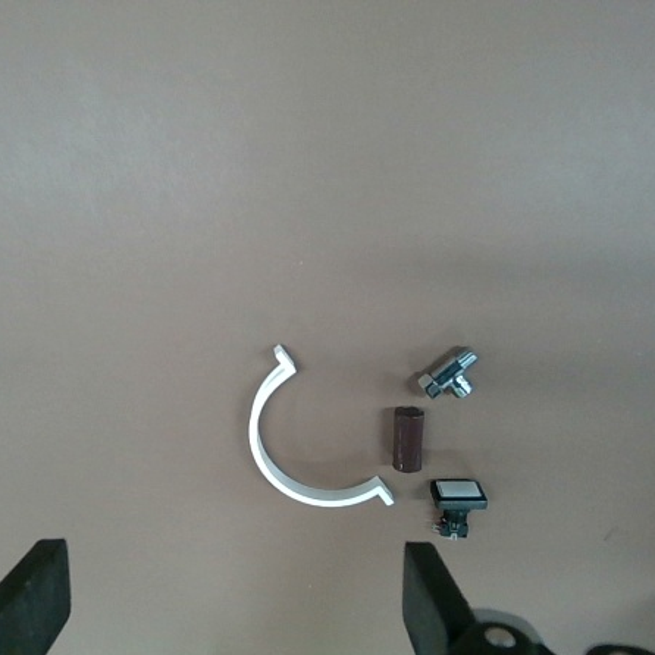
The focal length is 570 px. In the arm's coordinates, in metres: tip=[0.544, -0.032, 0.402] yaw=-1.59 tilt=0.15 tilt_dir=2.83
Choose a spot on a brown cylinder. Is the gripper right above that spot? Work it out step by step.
Brown cylinder: pixel (409, 417)
Where the gripper would land: (278, 328)
Error right in the picture ≈ 0.126 m
Error up in the picture ≈ -0.085 m
Picture right, in the arm's axes = (cos(yaw), sin(yaw)) = (cos(-1.59), sin(-1.59)) = (-0.019, -1.000)
Picture up, in the arm's axes = (-sin(yaw), cos(yaw)) = (1.000, -0.019)
Move = error right × picture right + error up × picture up = 0.126 × (-0.019, -1.000) + (-0.085) × (1.000, -0.019) = (-0.087, -0.124) m
Target = tip + move = (0.544, -0.032) + (-0.087, -0.124) = (0.457, -0.156) m
Length of the move = √((-0.087)² + (-0.124)²) = 0.151 m
Lined up (within 0.02 m)? 0.151 ≥ 0.02, so no
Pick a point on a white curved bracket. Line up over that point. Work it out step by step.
White curved bracket: pixel (373, 488)
Where the gripper would land: (278, 328)
Error right in the picture ≈ 0.096 m
Error up in the picture ≈ -0.164 m
Picture right, in the arm's axes = (cos(yaw), sin(yaw)) = (cos(-1.59), sin(-1.59)) = (-0.019, -1.000)
Picture up, in the arm's axes = (-sin(yaw), cos(yaw)) = (1.000, -0.019)
Move = error right × picture right + error up × picture up = 0.096 × (-0.019, -1.000) + (-0.164) × (1.000, -0.019) = (-0.166, -0.093) m
Target = tip + move = (0.544, -0.032) + (-0.166, -0.093) = (0.378, -0.125) m
Length of the move = √((-0.166)² + (-0.093)²) = 0.190 m
Lined up to begin with (within 0.02 m)? 0.190 ≥ 0.02, so no
